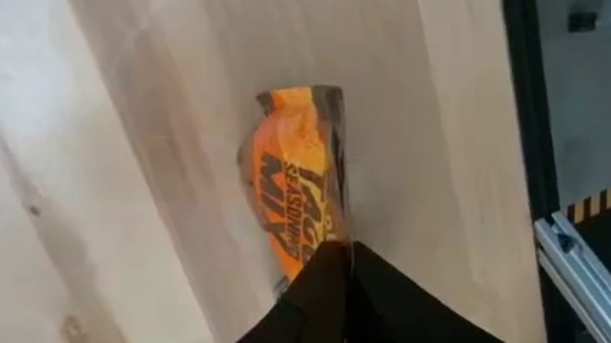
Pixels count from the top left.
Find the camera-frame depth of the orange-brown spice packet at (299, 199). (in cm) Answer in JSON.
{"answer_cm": 13.1}
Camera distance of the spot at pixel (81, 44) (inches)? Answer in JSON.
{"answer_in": 6.8}
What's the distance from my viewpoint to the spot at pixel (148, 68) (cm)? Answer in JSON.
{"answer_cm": 18.1}
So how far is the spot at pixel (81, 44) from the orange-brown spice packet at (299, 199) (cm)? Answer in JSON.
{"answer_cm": 10.8}
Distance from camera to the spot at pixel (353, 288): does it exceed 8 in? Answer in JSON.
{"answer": false}
